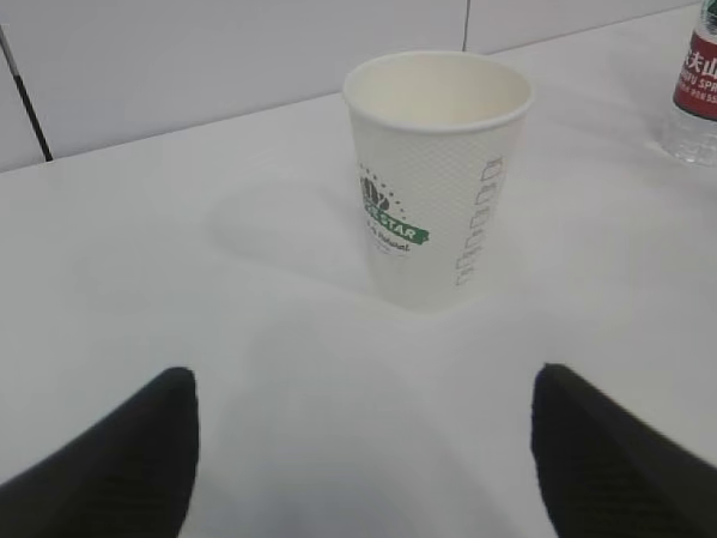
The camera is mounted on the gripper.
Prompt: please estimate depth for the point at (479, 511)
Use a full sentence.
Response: The camera is separated from the point at (479, 511) by 25.9 centimeters.

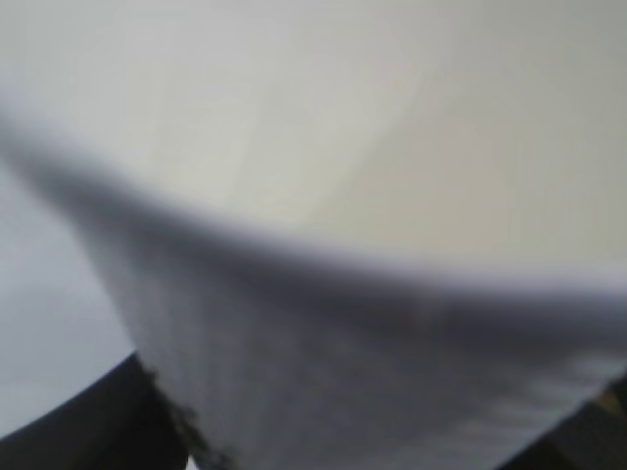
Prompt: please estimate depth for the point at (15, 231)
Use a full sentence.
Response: The camera is separated from the point at (15, 231) by 40.0 centimeters.

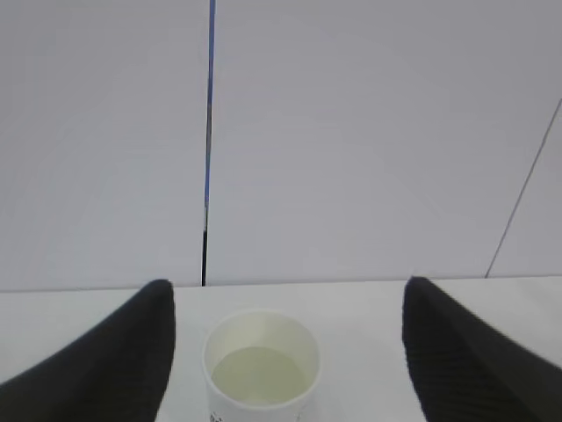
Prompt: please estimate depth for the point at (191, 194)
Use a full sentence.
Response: The camera is separated from the point at (191, 194) by 53.4 centimeters.

